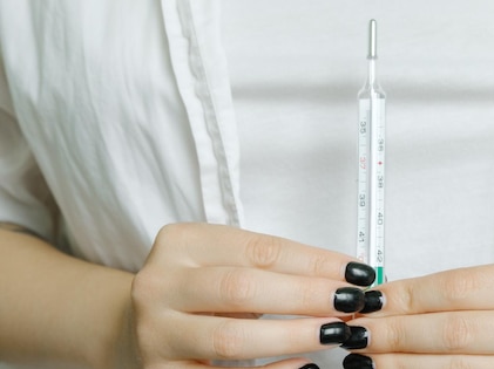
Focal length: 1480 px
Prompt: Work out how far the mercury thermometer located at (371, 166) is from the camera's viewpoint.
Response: 574 mm or so.

